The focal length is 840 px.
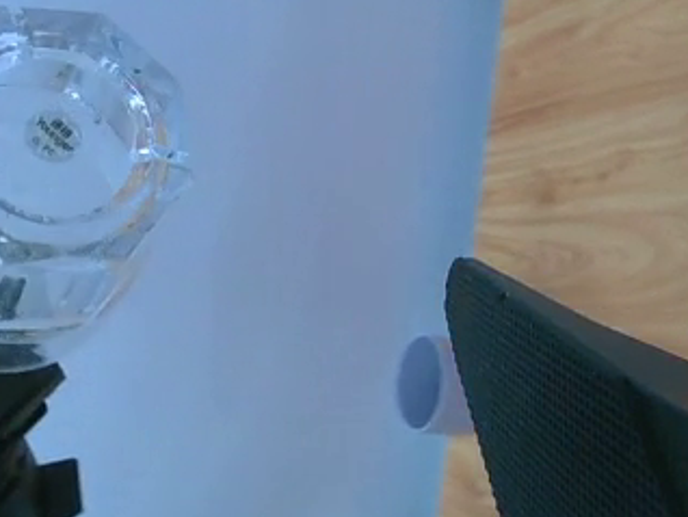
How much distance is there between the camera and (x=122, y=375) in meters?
0.79

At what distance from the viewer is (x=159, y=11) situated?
79.6cm

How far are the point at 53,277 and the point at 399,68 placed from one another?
75.5 centimetres

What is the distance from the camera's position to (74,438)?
77.7cm

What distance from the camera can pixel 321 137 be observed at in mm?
867

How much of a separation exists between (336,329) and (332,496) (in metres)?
0.17

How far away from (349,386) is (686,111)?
16.46 inches

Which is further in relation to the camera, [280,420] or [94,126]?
[280,420]

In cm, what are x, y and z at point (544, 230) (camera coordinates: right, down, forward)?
(17.0, -2.6, 76.3)

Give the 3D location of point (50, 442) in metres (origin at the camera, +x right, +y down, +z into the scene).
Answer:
(-0.273, 0.173, 0.770)

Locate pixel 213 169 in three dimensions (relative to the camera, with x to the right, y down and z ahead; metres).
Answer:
(-0.130, -0.088, 0.823)

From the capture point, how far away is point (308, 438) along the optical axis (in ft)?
2.85

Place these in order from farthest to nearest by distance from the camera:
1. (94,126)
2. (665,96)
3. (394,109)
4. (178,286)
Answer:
1. (394,109)
2. (178,286)
3. (665,96)
4. (94,126)

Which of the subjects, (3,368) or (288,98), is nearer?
(3,368)

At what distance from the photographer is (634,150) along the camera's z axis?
2.222 ft

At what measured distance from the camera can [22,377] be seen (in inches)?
10.43

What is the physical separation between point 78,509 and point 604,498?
0.33 meters

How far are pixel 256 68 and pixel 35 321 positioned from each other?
666mm

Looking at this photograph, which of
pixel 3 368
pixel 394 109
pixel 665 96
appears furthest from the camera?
pixel 394 109

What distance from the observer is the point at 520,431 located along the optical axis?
125mm

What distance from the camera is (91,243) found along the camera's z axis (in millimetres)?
177

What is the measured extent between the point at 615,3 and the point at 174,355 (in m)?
0.51
